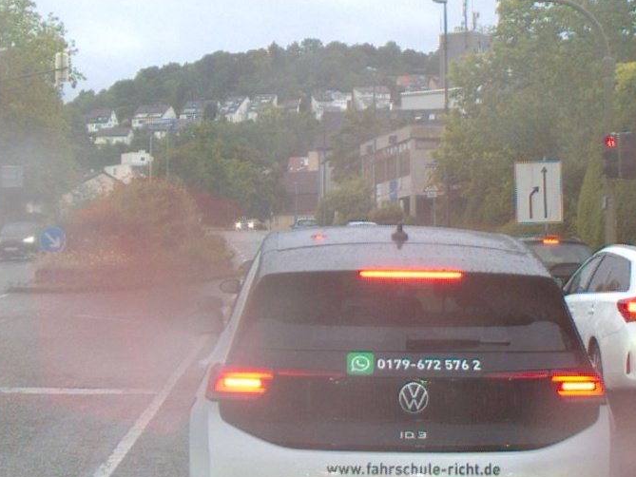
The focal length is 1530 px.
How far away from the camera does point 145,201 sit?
136 feet

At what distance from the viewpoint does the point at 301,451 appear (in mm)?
5797

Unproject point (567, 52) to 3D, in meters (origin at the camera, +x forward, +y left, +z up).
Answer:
(54.13, -8.80, 6.25)

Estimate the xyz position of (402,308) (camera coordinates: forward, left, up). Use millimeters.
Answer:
(5804, -321, -251)

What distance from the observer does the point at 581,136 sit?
1725 inches

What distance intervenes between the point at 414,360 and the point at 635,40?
49181 mm

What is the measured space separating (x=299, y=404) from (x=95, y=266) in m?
30.9

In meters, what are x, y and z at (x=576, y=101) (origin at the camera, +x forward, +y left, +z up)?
(46.43, -7.83, 3.97)

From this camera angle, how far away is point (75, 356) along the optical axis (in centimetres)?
1876

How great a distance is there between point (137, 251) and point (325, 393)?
1283 inches

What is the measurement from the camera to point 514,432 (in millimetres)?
5740

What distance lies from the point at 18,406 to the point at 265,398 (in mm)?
8274

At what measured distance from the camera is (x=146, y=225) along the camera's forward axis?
38.2 meters

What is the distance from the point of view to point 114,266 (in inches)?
1428

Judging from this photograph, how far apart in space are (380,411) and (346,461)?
0.22 meters

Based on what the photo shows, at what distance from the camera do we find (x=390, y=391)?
5.78 meters

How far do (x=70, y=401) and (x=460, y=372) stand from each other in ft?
29.1

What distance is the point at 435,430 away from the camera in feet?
18.9
